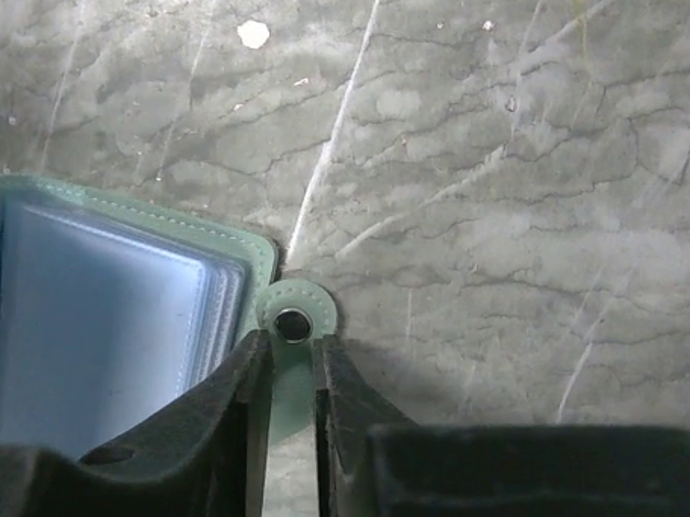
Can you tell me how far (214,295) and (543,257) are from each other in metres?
0.083

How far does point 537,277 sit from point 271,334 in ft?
0.222

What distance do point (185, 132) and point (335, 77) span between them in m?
0.042

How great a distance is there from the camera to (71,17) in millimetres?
156

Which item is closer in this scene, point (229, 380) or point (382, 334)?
point (229, 380)

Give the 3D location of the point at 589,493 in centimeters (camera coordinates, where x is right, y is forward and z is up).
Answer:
(1.3, 3.2, -1.3)

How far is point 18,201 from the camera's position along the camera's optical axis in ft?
0.529

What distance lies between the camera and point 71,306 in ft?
0.537

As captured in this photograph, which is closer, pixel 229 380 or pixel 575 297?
pixel 229 380

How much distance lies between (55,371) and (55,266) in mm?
31

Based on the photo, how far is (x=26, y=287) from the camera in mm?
165

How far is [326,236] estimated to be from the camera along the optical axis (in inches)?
5.93

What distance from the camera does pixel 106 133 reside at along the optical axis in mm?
159

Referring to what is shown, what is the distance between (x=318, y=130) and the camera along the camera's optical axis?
0.482ft

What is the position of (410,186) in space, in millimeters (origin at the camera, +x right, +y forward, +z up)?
(16, 144, 17)

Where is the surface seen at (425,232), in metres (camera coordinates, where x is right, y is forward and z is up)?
(0.019, 0.145, 0.006)

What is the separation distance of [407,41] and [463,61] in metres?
0.014

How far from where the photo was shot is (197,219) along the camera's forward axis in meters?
0.157

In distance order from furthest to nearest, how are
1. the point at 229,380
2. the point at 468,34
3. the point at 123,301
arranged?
the point at 123,301 > the point at 468,34 > the point at 229,380

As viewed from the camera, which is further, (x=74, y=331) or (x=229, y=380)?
(x=74, y=331)

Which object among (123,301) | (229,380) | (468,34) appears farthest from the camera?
(123,301)

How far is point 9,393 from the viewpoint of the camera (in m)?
0.172

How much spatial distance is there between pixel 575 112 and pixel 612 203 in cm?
2.2
